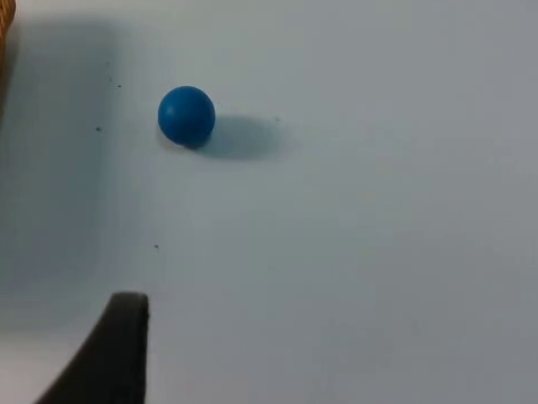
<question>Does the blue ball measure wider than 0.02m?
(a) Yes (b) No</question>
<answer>(a) Yes</answer>
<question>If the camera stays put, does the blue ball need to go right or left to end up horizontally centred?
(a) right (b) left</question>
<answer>(a) right</answer>
